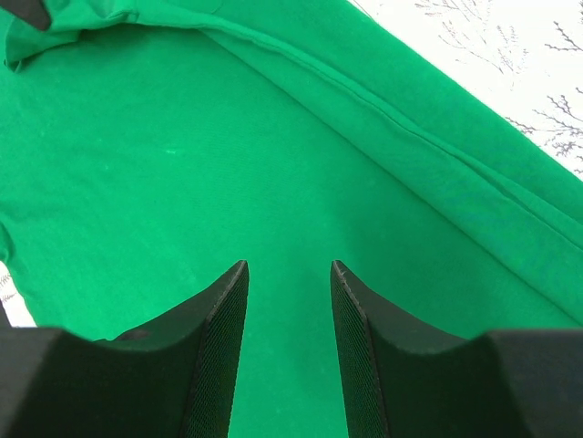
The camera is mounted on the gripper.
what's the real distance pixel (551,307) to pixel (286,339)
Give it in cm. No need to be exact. Best guess: 15 cm.
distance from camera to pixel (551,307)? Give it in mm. Pixel (551,307) sits about 186 mm away.
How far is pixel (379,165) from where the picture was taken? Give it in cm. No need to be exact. 22 cm.
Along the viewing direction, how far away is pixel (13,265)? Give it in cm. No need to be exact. 33 cm from the camera.
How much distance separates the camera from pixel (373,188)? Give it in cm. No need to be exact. Close to 22 cm.
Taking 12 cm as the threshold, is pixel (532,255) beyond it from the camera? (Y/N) Y
